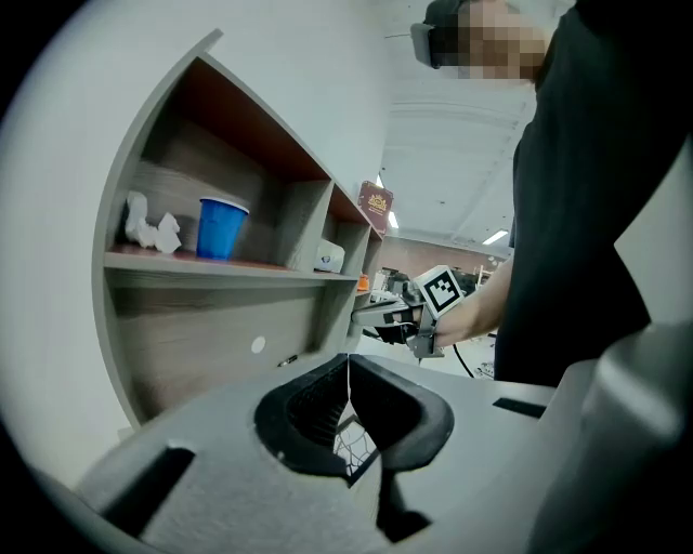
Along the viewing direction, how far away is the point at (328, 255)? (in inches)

17.3

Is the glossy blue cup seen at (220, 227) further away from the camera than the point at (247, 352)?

No

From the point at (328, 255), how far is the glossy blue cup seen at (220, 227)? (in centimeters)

28.3

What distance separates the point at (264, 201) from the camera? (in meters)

0.340

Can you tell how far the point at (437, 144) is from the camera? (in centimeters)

171.6

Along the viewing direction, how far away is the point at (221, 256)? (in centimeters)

20.0

